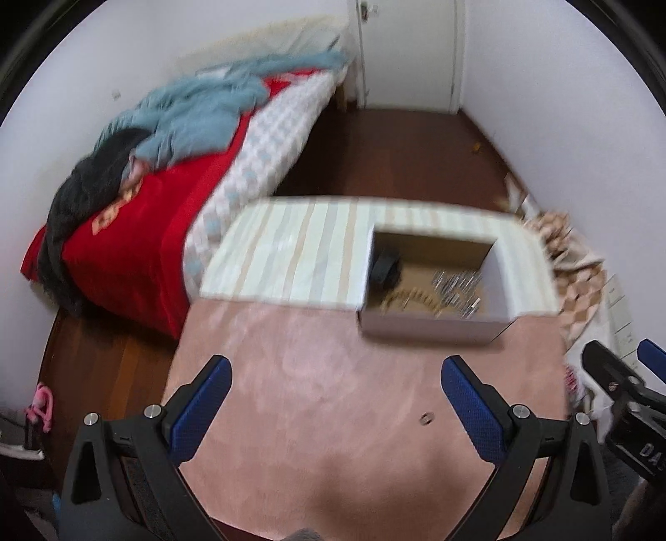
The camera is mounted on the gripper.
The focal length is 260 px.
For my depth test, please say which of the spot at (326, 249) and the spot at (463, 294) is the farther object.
spot at (326, 249)
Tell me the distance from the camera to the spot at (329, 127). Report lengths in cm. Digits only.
164.8
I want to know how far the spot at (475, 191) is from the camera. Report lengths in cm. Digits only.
112.9
